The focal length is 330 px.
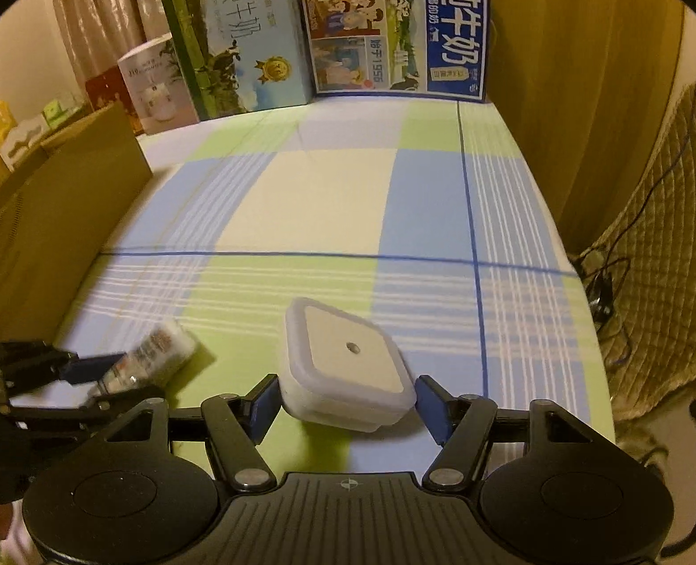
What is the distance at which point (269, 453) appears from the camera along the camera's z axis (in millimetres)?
166

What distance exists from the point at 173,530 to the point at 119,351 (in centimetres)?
24.4

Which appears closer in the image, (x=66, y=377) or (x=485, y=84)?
(x=66, y=377)

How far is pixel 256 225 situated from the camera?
29.5 centimetres

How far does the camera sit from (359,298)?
0.761ft

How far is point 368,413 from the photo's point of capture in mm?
118

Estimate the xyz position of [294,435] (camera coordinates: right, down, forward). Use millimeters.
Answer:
(-30, 86, 173)

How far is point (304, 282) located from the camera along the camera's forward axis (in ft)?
0.81

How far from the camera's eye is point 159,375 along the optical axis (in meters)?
0.18

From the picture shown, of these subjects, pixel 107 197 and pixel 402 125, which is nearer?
pixel 107 197

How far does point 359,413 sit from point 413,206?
0.704ft

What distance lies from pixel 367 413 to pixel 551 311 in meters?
0.17

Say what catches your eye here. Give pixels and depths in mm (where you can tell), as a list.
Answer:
- brown cardboard box (60, 216)
- blurred packet (158, 350): 186 mm
- book (155, 88): 446 mm

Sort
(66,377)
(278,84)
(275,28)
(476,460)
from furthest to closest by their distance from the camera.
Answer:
(278,84), (275,28), (66,377), (476,460)

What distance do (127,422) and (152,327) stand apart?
19.3 centimetres

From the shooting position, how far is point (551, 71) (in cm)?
44.0

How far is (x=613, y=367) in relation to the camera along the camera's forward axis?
0.47 m

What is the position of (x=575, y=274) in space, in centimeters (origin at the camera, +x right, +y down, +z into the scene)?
(18.5, -0.9, 22.5)
